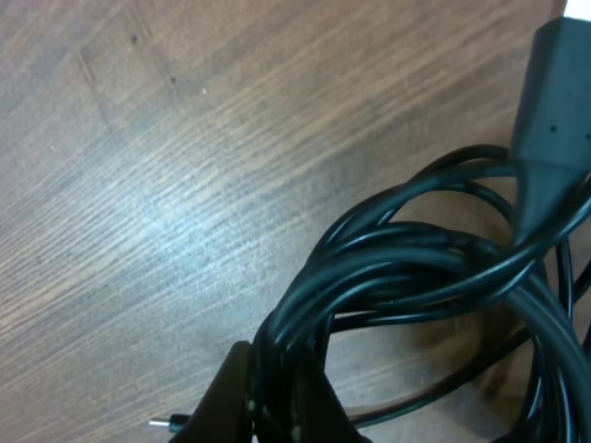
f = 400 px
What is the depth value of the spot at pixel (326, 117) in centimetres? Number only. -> 14.9
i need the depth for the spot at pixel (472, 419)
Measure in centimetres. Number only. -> 14.4
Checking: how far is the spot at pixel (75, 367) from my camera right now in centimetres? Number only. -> 19.9
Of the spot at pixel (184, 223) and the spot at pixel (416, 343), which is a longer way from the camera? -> spot at pixel (184, 223)
